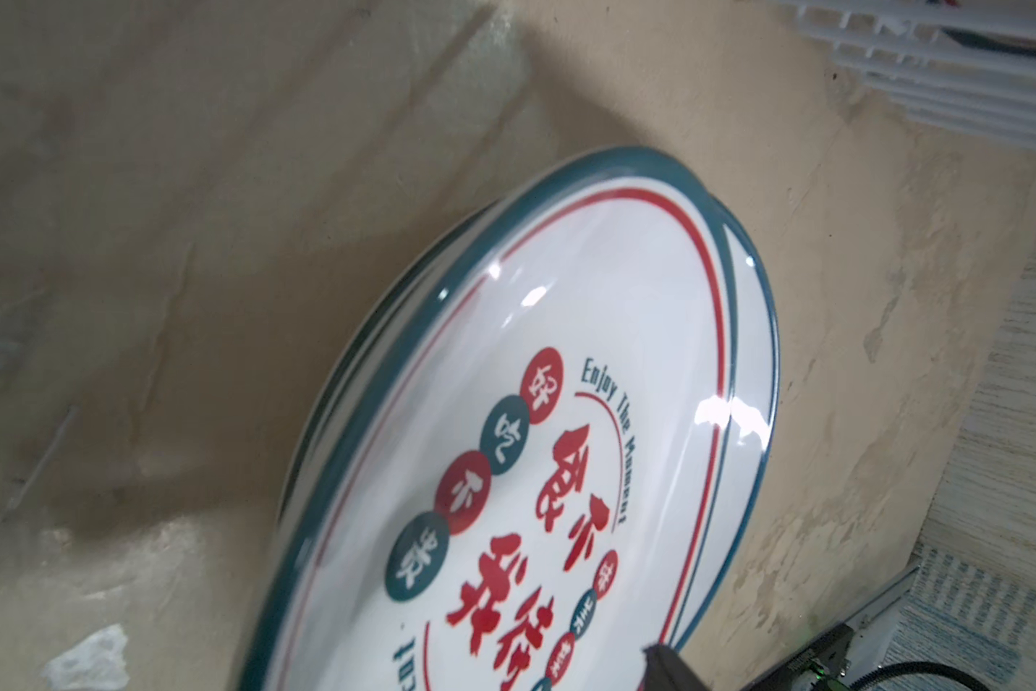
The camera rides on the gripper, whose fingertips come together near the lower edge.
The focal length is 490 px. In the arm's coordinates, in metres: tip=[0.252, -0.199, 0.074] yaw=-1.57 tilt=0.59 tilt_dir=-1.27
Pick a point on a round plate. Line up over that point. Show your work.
Round plate: pixel (516, 508)
Going straight down, the gripper lands at: (412, 603)
Offset right in the picture ~ 0.039 m
Offset up in the picture ~ 0.006 m
Picture right, in the arm's axes = (cos(yaw), sin(yaw)) = (cos(-1.57), sin(-1.57)) = (0.001, -1.000)
Picture up, in the arm's axes = (-sin(yaw), cos(yaw)) = (1.000, 0.001)
Move = offset right * picture right + offset up * picture up = 0.039 * (0.001, -1.000) + 0.006 * (1.000, 0.001) = (0.006, -0.039) m
New position = tip + move = (0.252, -0.199) + (0.006, -0.039) = (0.258, -0.238) m
Length of the move = sqrt(0.006**2 + (-0.039)**2) = 0.039 m
Lined up before the move (within 0.02 m)? 0.039 >= 0.02, so no
